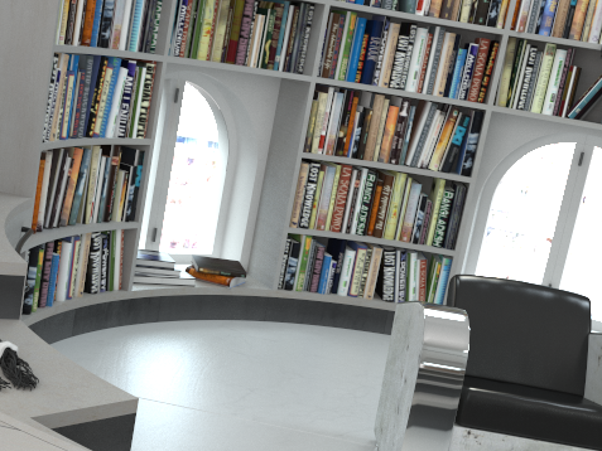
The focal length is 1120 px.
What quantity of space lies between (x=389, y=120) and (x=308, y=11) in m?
0.70

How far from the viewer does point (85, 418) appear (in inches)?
103

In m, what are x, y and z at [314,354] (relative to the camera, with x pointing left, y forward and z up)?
(-0.07, 5.40, -0.62)

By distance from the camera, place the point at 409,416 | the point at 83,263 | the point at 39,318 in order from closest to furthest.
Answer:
1. the point at 409,416
2. the point at 39,318
3. the point at 83,263

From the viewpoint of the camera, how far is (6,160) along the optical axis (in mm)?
4258

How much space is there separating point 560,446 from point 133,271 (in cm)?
228

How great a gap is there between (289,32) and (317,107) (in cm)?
40

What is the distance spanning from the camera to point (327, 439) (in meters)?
4.26

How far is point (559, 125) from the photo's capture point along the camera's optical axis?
6.17 m

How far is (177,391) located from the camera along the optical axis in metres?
4.47

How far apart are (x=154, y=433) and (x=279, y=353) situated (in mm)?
1418

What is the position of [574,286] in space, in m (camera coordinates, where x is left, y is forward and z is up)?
(-7.28, 30.80, -1.67)

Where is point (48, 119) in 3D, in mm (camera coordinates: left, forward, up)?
(991, 4353, 420)

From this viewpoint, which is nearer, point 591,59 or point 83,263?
point 83,263

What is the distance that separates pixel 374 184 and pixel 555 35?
1.15 m

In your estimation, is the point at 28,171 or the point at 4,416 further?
the point at 28,171

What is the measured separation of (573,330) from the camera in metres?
4.17

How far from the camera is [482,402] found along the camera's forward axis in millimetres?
3700

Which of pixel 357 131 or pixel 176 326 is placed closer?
pixel 176 326

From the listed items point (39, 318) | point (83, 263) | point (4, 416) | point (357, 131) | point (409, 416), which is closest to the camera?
point (4, 416)

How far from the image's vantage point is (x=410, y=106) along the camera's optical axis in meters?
5.91

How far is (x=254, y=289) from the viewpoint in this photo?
5779mm

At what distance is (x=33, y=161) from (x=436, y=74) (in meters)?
2.47
